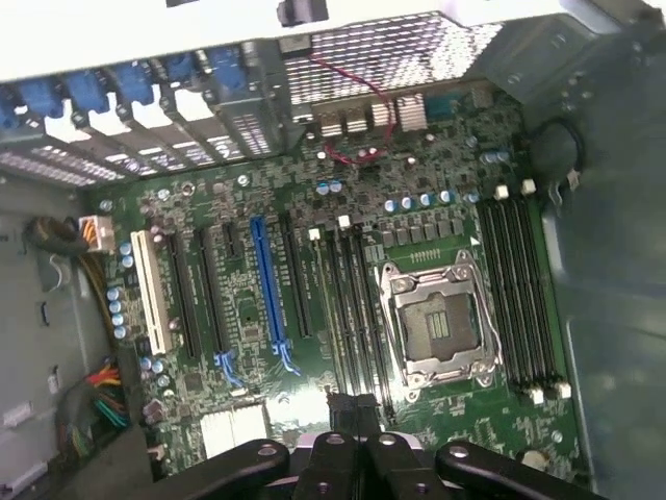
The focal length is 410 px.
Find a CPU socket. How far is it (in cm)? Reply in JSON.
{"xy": [442, 333], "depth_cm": 30.0}
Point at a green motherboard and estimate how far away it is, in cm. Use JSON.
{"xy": [340, 221], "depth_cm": 28.2}
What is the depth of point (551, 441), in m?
0.306
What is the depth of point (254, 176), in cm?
30.0
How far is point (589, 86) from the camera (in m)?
0.228
